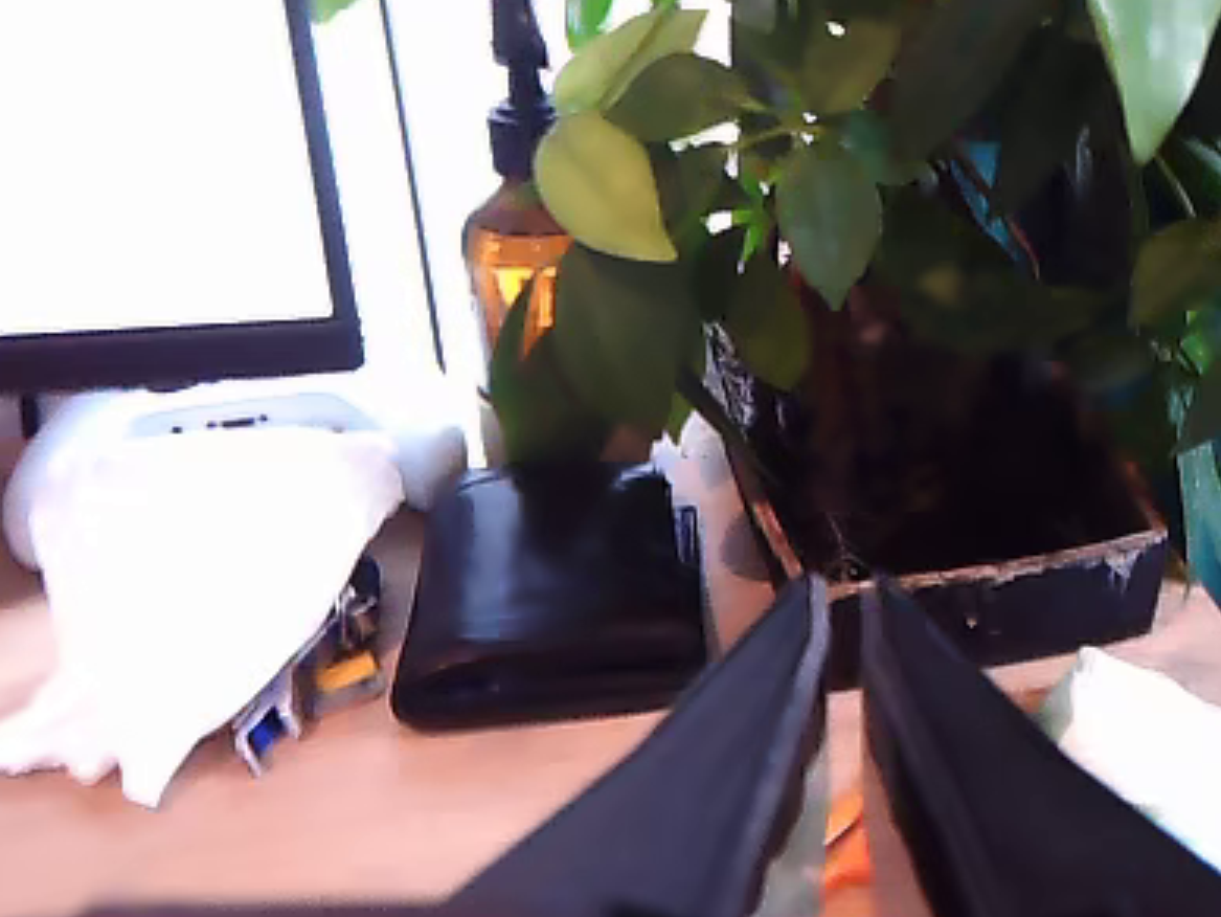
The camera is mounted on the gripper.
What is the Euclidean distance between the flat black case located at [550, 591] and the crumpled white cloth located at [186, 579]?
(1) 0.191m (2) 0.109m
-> (2) 0.109m
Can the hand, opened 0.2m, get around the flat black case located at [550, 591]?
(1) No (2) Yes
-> (2) Yes
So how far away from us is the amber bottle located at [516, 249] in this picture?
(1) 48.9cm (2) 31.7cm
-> (1) 48.9cm
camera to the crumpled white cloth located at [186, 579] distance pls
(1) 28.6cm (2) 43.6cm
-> (2) 43.6cm
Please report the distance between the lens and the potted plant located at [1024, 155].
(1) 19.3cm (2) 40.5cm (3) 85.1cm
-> (2) 40.5cm
